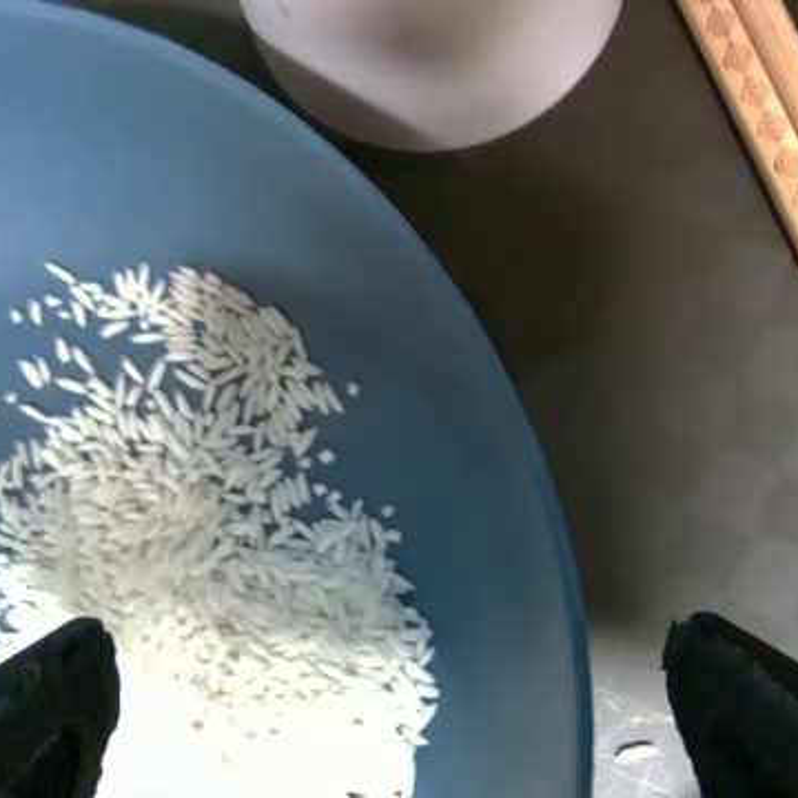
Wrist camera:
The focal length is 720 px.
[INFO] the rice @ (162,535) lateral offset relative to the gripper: left: 0.043 metres
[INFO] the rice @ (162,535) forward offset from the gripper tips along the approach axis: 0.044 metres
